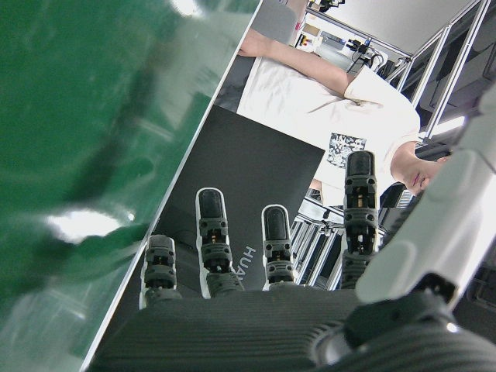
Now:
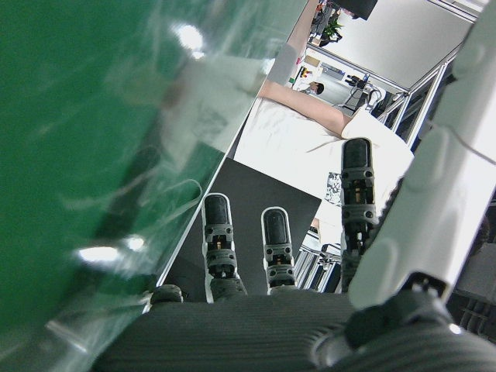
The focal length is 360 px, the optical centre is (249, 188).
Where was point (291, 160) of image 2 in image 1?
[292, 122]
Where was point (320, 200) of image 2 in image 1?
[322, 152]
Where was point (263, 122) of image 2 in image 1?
[263, 82]
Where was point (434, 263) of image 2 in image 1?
moved
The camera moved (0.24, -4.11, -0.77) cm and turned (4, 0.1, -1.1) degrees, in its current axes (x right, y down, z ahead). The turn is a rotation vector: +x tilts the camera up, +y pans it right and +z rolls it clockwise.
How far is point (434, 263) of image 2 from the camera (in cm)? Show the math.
In image 1: it moved, so can't triangulate
Depth by eye ≈ 6.8 cm
